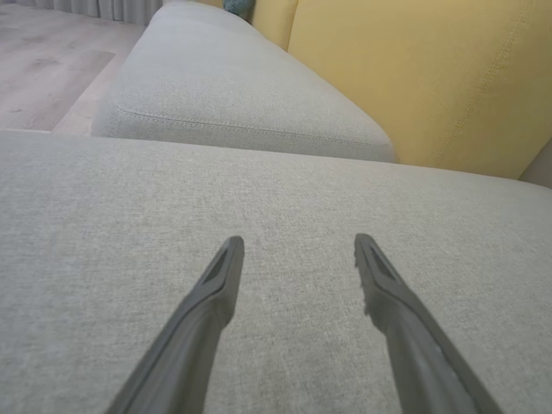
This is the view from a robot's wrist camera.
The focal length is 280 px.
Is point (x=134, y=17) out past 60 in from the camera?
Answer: Yes.
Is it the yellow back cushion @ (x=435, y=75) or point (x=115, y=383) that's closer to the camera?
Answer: Point (x=115, y=383).
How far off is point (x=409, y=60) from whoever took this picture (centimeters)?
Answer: 60.8 cm.
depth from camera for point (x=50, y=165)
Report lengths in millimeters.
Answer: 208 mm.
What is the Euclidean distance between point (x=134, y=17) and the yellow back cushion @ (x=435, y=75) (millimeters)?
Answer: 3381 mm.
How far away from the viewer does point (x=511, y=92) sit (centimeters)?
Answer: 46.6 cm.
